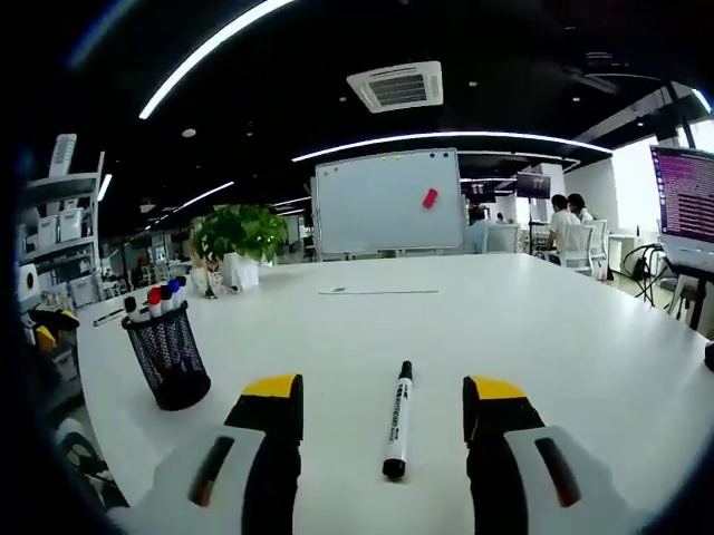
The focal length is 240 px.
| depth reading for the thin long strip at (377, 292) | 54.7 centimeters. |
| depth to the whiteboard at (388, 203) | 134.9 centimeters. |
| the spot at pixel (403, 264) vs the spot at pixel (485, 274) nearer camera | The spot at pixel (485, 274). |
